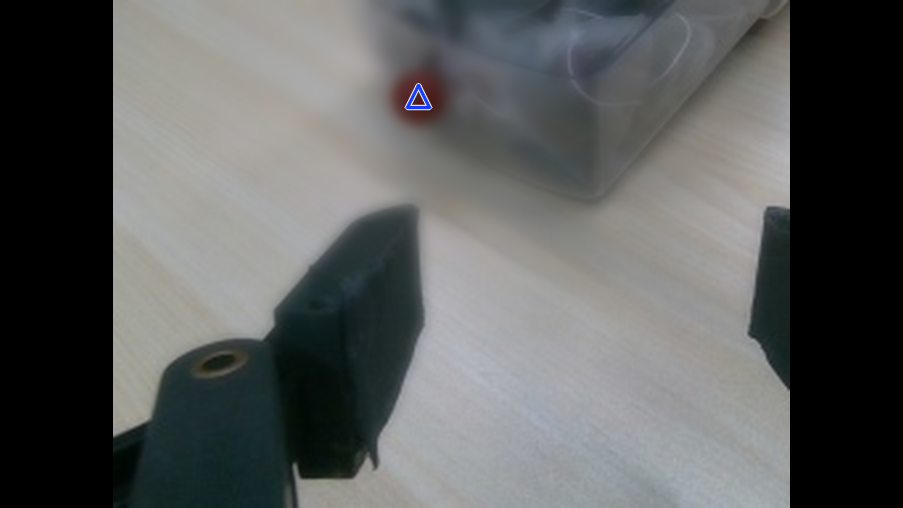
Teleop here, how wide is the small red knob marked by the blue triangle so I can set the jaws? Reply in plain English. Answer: Roughly 0.7 inches.
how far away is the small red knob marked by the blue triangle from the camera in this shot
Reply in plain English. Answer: Roughly 7.2 inches from the viewpoint.
